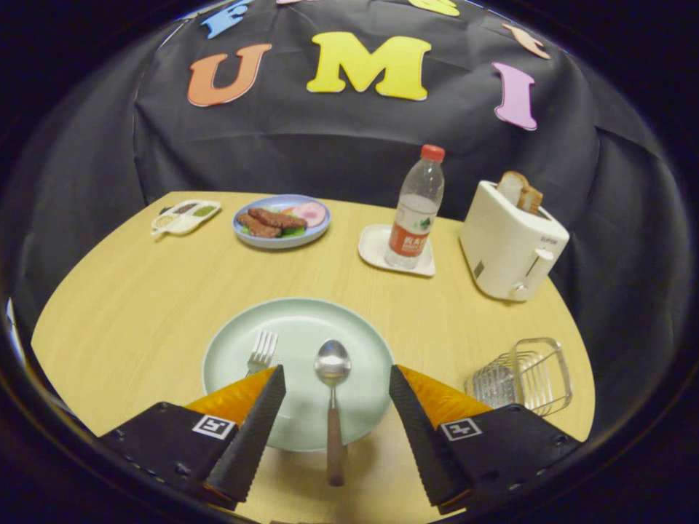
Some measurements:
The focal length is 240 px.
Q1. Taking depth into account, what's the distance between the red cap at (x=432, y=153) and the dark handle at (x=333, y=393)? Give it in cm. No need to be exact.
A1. around 34cm

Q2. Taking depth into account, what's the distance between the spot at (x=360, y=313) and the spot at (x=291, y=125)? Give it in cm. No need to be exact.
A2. around 62cm

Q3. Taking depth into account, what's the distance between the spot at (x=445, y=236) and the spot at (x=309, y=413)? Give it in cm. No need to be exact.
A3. around 47cm

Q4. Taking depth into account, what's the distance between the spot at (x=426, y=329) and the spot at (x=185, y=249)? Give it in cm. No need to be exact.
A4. around 45cm

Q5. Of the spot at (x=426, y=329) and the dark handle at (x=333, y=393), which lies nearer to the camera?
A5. the dark handle at (x=333, y=393)

